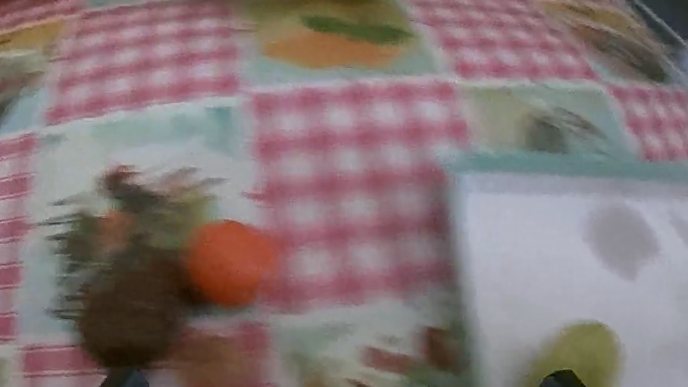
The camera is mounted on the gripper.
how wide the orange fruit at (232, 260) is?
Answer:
Approx. 34 millimeters.
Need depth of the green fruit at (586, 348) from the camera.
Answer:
Approx. 162 millimeters.
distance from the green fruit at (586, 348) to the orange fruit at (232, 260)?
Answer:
Approx. 144 millimeters.
